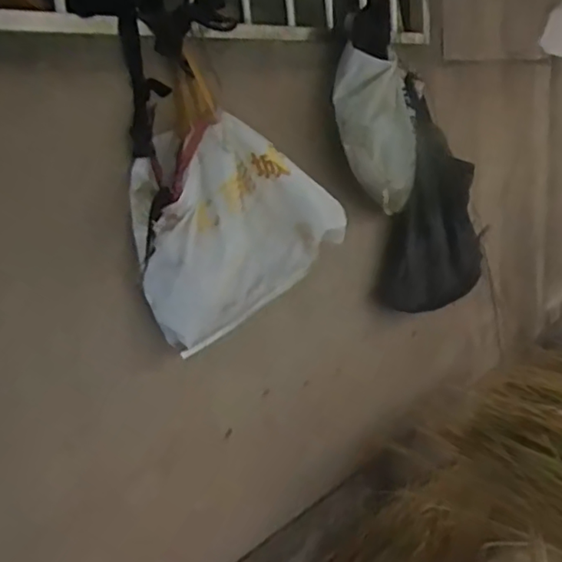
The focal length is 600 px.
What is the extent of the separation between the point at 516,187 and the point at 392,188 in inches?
37.98

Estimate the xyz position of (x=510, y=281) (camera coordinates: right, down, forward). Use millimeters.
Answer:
(764, 1, 1990)

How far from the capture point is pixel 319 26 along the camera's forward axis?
115.4 cm

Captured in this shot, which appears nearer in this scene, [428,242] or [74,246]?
[74,246]

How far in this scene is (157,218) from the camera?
2.683ft

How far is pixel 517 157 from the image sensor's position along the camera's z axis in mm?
1861

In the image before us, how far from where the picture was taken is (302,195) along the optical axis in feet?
3.335

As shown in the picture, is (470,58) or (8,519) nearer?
(8,519)

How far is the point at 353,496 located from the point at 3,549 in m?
0.853

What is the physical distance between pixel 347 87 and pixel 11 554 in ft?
3.005

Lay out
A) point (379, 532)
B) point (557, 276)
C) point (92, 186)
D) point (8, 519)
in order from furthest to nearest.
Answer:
point (557, 276) → point (379, 532) → point (92, 186) → point (8, 519)

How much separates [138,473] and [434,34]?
1.191 meters

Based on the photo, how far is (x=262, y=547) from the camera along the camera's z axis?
1.274 metres

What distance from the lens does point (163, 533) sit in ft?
3.398

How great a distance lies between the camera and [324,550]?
4.496ft

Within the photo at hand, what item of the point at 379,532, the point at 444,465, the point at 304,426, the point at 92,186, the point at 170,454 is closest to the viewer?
the point at 92,186

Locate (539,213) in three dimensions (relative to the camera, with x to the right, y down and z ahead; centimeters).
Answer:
(88.5, -23.0, 205.2)

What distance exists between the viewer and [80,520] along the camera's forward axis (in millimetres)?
901

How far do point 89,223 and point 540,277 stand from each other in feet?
5.696

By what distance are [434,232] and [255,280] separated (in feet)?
1.740

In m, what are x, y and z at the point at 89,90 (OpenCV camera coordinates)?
(-0.287, -0.284, 0.896)

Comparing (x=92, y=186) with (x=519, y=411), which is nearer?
(x=92, y=186)

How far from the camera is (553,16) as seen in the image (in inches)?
75.60
